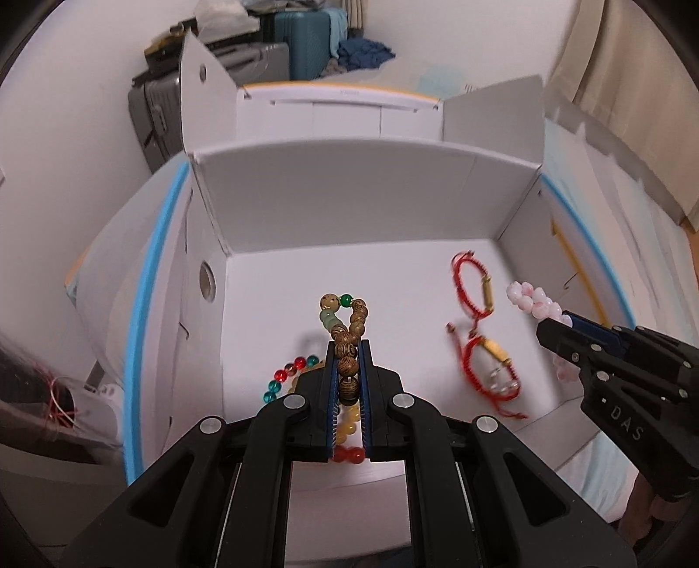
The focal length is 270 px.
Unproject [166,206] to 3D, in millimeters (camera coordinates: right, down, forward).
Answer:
(-108, -48, 129)

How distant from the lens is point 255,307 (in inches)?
9.10

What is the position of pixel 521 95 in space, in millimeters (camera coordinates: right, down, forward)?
(209, -230, 210)

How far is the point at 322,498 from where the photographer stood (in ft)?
0.507

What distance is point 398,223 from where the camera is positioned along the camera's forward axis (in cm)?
26.2

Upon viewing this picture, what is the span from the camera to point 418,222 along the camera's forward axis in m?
0.264

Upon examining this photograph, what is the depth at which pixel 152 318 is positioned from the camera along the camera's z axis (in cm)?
10.4

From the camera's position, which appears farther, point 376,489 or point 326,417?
point 376,489

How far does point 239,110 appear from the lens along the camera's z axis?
318 mm

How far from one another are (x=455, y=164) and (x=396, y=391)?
20.5cm

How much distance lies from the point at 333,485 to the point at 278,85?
1.608 feet

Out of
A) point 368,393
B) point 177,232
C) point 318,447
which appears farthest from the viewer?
point 177,232

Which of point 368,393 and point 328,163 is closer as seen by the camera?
point 368,393

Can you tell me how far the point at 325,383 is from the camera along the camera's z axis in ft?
0.290

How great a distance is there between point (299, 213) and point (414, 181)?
0.346ft

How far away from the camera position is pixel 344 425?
165 millimetres

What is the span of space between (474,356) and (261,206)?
0.760 ft

